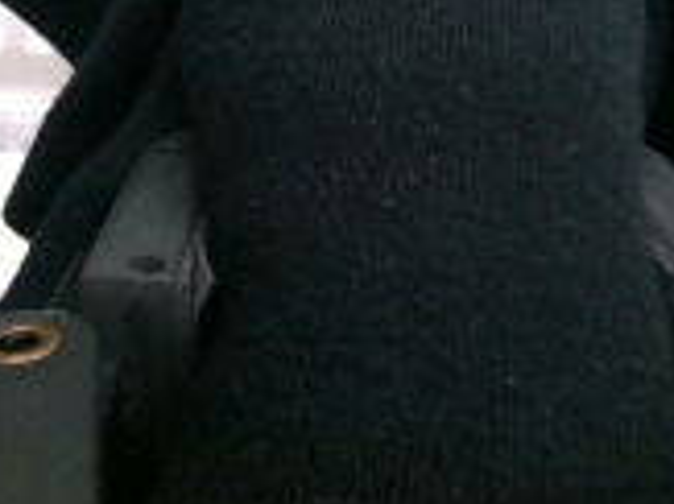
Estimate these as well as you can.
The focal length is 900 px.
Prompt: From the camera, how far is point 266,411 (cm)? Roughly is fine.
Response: 7

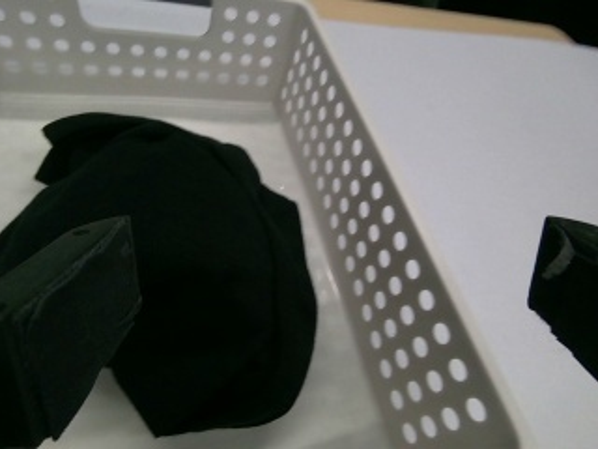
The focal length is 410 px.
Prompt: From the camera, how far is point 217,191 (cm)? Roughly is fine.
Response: 18

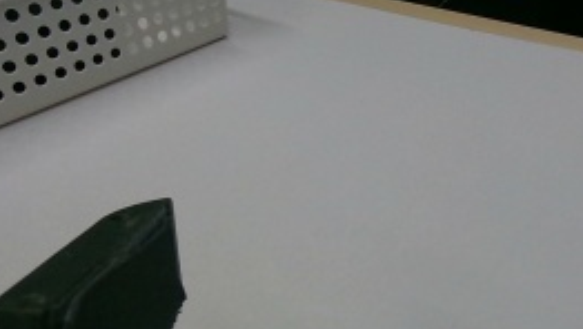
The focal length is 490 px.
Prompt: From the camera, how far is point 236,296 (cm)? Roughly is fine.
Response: 22

